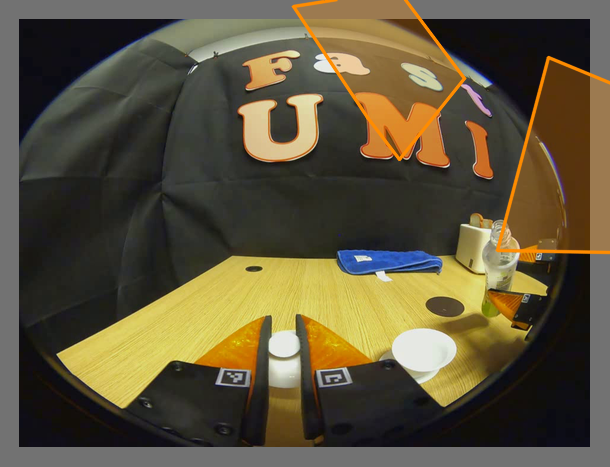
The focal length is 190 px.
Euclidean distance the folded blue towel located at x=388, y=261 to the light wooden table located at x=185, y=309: 24.1 inches.
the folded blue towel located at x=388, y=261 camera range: 23.6 inches.
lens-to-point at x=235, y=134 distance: 23.9 inches.
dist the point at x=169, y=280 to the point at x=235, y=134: 28.7 inches.
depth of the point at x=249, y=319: 12.5 inches.
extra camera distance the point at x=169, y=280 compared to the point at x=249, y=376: 22.1 inches.
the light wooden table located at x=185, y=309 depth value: 12.2 inches.
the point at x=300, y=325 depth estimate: 4.9 inches.
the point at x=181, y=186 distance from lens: 23.4 inches.
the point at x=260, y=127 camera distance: 23.6 inches.
